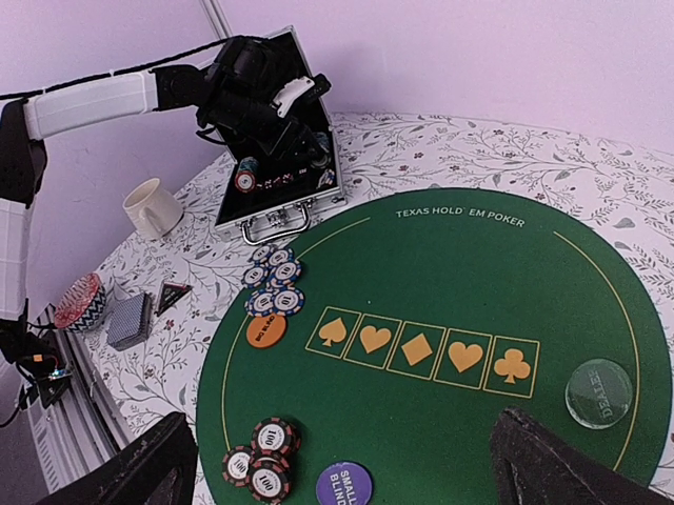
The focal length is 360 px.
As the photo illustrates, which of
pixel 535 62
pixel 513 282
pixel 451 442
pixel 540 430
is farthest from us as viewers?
pixel 535 62

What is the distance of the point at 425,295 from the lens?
0.360 metres

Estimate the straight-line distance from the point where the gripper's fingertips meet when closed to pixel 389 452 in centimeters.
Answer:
20.4

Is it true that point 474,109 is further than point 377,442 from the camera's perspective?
Yes

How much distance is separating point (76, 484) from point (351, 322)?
324 mm

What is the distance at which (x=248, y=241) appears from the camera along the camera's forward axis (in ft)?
1.676

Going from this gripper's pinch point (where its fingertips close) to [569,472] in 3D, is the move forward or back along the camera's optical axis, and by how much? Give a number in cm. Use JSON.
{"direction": "back", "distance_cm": 3.9}

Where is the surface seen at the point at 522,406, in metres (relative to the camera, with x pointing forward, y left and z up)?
(0.247, -0.150, -0.127)

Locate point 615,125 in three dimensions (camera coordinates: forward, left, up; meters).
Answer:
(0.416, -0.428, 0.193)

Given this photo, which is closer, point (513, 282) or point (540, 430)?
point (540, 430)

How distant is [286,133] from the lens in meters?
0.493

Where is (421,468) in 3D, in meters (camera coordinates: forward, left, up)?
(0.240, -0.065, -0.171)

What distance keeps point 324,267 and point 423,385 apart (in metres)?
0.195

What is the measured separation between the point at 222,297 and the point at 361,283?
0.629ft

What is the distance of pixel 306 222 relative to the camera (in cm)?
49.7

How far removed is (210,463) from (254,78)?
0.462 m

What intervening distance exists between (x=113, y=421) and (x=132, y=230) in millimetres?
520

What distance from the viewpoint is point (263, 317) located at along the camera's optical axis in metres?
0.402

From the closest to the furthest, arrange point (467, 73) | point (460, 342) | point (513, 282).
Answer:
point (460, 342), point (513, 282), point (467, 73)

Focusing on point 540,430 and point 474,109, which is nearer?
point 540,430

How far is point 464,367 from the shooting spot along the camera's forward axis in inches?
11.43

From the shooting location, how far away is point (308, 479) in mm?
260

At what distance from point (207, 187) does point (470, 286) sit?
578mm

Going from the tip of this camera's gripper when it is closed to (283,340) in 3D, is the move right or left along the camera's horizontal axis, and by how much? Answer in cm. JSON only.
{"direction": "left", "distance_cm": 6.0}

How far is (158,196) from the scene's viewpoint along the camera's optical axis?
608 millimetres

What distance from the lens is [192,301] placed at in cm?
47.3

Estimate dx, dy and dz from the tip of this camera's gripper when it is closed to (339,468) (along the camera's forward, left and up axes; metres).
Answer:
(0.164, 0.000, -0.126)
